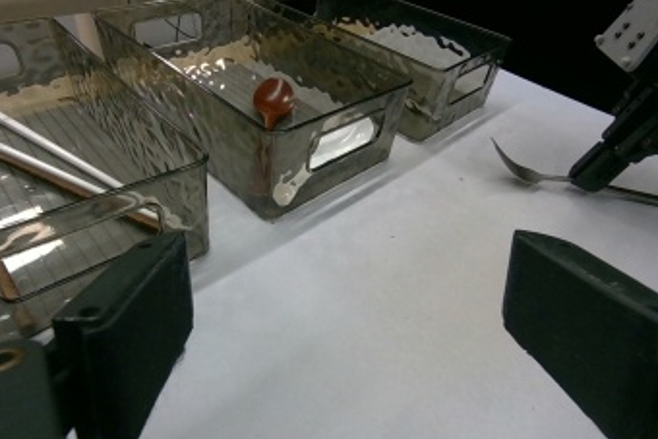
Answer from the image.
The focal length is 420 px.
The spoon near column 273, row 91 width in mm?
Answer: 40 millimeters
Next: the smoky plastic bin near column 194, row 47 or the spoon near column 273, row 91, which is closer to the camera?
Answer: the spoon
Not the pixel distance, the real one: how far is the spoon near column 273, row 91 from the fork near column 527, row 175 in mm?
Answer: 249 millimeters
